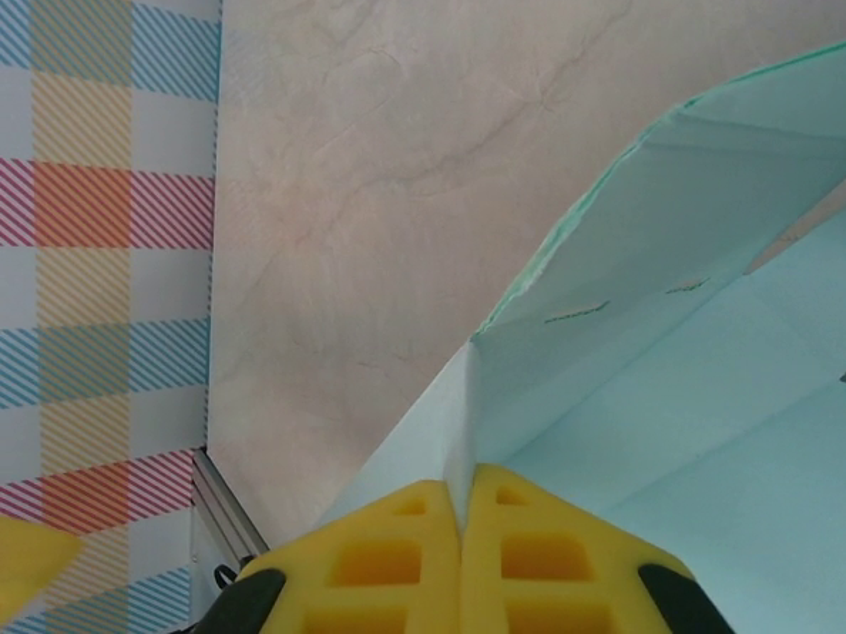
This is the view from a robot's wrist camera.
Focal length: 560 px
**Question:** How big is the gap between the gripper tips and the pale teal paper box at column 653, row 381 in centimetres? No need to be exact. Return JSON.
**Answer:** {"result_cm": 12}

